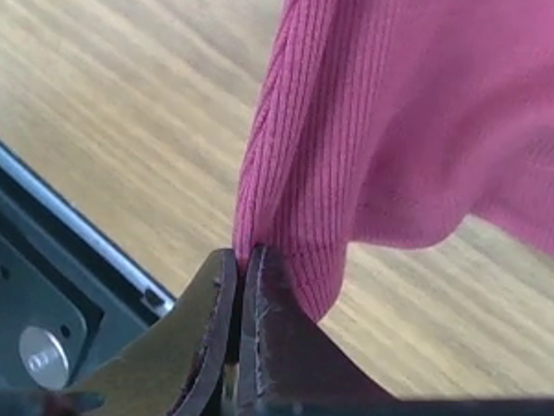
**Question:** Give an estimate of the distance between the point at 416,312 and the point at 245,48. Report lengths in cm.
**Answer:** Roughly 9.5 cm

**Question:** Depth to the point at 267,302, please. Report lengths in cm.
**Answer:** Roughly 11.0 cm

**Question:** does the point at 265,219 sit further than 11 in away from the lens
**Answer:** No

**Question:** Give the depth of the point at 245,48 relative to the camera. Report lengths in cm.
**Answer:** Roughly 22.3 cm

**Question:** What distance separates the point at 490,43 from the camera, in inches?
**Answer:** Roughly 6.6 in

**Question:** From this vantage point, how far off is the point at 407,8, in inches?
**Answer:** Roughly 6.1 in

